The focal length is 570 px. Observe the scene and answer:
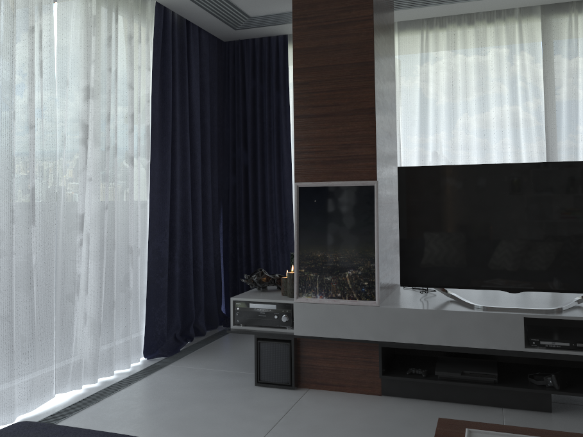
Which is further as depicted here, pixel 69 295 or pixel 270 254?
pixel 270 254

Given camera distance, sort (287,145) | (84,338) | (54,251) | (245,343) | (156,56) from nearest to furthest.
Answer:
(54,251) < (84,338) < (156,56) < (245,343) < (287,145)

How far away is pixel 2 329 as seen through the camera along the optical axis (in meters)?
2.86

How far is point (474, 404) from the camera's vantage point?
3.10m

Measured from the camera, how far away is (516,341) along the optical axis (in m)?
2.97

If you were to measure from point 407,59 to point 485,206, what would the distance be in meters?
1.90

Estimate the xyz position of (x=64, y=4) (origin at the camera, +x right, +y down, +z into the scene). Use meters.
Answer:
(-1.31, -1.23, 3.18)

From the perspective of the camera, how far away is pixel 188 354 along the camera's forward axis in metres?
4.17

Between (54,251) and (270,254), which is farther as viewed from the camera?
(270,254)

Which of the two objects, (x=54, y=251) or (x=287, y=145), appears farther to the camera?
(x=287, y=145)

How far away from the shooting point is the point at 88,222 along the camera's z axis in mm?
3407

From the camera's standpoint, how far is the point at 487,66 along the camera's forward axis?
4408 millimetres

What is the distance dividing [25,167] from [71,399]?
52.3 inches

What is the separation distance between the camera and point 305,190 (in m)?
3.36

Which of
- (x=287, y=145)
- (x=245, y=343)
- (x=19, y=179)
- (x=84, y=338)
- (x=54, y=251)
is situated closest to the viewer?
(x=19, y=179)

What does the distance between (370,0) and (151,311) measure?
2564 mm

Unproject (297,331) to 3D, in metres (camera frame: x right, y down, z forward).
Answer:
(0.04, 0.65, 3.35)

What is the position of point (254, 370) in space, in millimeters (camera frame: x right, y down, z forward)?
(-242, 982, 3781)

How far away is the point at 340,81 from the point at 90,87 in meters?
1.52

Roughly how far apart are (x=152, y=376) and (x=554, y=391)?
91.4 inches

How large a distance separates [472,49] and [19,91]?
3.36m

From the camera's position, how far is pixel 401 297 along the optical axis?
3.48 m

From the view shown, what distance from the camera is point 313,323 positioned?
3.32 metres
